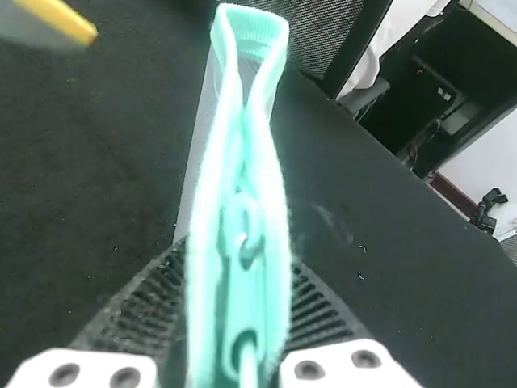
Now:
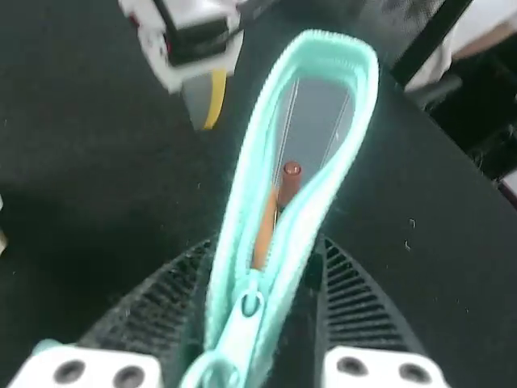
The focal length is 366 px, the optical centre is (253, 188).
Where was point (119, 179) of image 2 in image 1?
[18, 247]
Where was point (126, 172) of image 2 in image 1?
[28, 237]
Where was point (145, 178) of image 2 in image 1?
[53, 241]
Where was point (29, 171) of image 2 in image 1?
out of view
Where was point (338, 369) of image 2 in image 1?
on the gripper
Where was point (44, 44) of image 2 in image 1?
out of view
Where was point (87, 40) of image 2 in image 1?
out of view
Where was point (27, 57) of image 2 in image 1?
out of view
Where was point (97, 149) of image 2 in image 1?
out of view
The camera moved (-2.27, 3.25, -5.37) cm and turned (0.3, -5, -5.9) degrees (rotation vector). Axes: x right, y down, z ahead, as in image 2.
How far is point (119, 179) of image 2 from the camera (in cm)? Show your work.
Match in image 1: (18, 247)
Lens distortion: small
Without the rotation = (18, 247) rotated by (-0.3, 5, 5.9) degrees = (56, 224)
Shift in x = 56 − 119 = -63 px
Pixels from centre = 56 − 253 = -197 px
Depth = (focal length × move right − pixels from centre × move ahead) ÷ shift = (366 × (-2.27) − (-197) × (-5.37)) ÷ (-63) = (-830.82 − 1057.89) ÷ (-63) = -1888.71 ÷ (-63) = 30.0 cm
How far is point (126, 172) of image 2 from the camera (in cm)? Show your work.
Match in image 1: (28, 237)
Lens distortion: small
Without the rotation = (28, 237) rotated by (-0.3, 5, 5.9) degrees = (66, 216)
Shift in x = 66 − 126 = -60 px
Pixels from centre = 66 − 253 = -187 px
Depth = (focal length × move right − pixels from centre × move ahead) ÷ shift = (366 × (-2.27) − (-187) × (-5.37)) ÷ (-60) = (-830.82 − 1004.19) ÷ (-60) = -1835.01 ÷ (-60) = 30.6 cm
